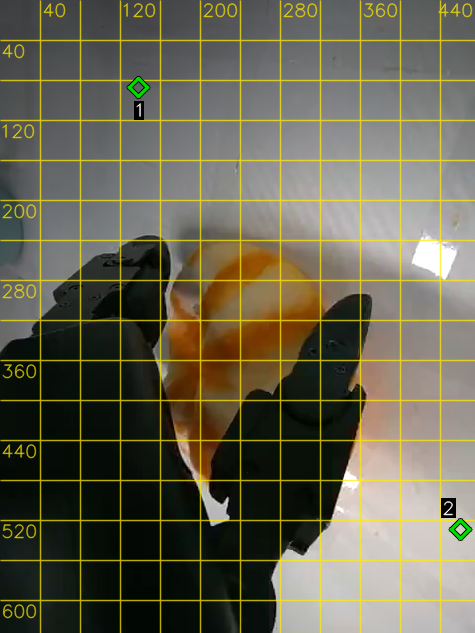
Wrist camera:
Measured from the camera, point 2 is 14.3cm away.
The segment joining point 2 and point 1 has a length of 24.5cm.
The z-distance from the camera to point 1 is 19.9cm.
